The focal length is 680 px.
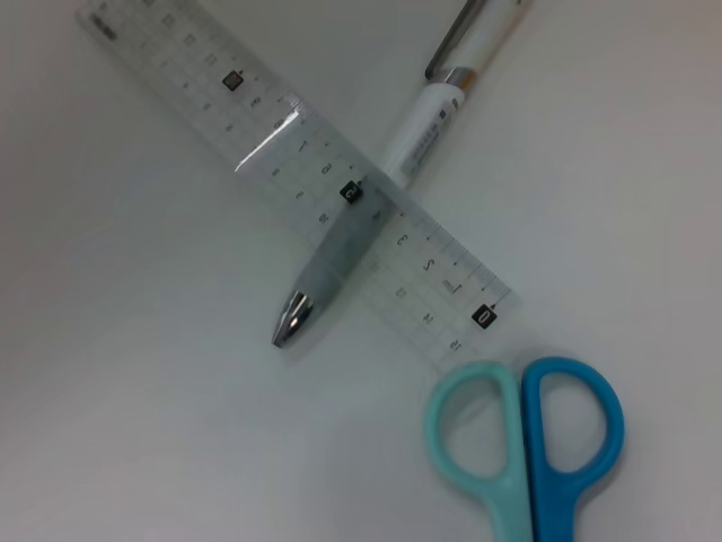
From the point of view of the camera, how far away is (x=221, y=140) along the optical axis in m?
0.20

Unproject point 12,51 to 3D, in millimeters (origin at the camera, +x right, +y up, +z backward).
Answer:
(-109, 68, -211)

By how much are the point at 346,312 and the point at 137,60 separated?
0.326 feet

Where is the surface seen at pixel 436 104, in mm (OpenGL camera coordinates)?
(19, 48, -194)

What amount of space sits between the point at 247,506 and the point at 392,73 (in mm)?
129

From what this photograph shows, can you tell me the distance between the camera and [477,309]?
18.6 centimetres

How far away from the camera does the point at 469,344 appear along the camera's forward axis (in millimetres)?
188

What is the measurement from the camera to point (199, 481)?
0.611 feet

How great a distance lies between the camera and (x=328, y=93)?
0.20 meters

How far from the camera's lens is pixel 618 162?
0.20m

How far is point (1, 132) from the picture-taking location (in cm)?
20.6

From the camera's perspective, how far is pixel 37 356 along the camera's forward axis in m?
0.19

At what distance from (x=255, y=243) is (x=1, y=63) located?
0.10 meters

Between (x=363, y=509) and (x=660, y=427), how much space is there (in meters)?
0.08

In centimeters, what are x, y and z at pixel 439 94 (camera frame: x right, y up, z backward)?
(2.0, 5.1, -19.4)

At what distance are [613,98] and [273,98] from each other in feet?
0.32

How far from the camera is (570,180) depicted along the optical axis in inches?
7.68

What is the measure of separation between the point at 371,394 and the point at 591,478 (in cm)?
6.1
